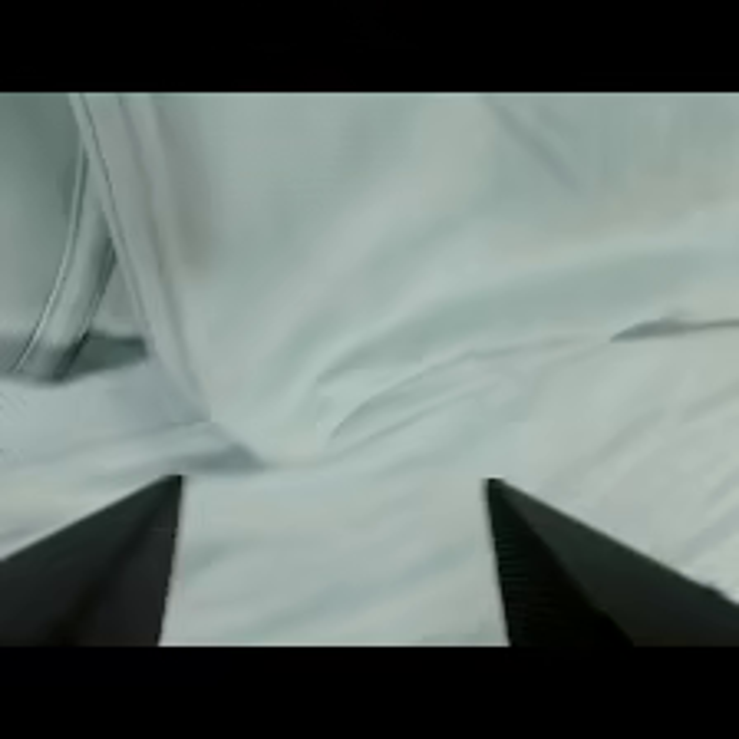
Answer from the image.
distance camera to the spot at pixel (222, 522) (cm): 24.6
distance camera to the spot at pixel (499, 460) (cm): 27.8
distance camera to the spot at pixel (298, 473) (cm): 24.8
distance camera to the spot at pixel (572, 328) (cm): 26.4
distance camera to the spot at pixel (549, 357) (cm): 26.6
distance camera to the spot at pixel (542, 410) (cm): 27.6
line length the spot at pixel (222, 522) to the spot at pixel (163, 183) (cm): 10.6
